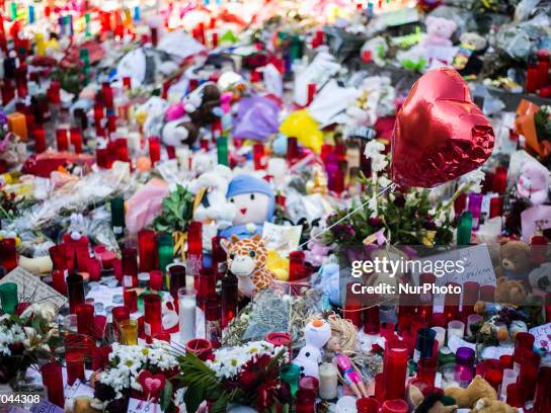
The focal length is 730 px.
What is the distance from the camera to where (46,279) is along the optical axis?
2705mm

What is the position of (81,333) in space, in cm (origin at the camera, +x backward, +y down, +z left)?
(-223, 39, 59)

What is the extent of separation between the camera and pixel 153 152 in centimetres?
374

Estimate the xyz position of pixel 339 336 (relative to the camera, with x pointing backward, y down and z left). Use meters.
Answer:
(-2.20, 0.39, -0.19)

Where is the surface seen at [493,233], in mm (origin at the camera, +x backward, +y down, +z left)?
(-2895, 107, -871)

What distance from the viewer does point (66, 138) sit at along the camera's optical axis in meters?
3.93

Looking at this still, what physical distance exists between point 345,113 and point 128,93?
1.51 metres

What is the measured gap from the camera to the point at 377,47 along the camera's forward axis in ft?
16.1

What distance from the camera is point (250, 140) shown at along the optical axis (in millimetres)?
4158

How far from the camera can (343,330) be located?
221cm

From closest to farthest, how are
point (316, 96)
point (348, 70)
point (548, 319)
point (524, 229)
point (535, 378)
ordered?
point (535, 378), point (548, 319), point (524, 229), point (316, 96), point (348, 70)

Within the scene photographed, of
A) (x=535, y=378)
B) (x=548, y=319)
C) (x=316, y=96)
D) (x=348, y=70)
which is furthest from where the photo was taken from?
(x=348, y=70)

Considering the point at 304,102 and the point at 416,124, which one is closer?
the point at 416,124

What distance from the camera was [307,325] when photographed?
2.13 metres

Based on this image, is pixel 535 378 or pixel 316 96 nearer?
pixel 535 378

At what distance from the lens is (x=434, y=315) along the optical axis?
7.63 feet

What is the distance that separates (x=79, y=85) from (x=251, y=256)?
9.37 ft

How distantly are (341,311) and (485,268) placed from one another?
1.63 ft

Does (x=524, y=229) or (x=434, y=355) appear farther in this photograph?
(x=524, y=229)

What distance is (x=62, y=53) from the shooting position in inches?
212

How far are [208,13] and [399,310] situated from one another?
4.54 meters

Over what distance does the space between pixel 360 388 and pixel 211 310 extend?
0.52 meters

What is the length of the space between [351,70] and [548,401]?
11.7ft
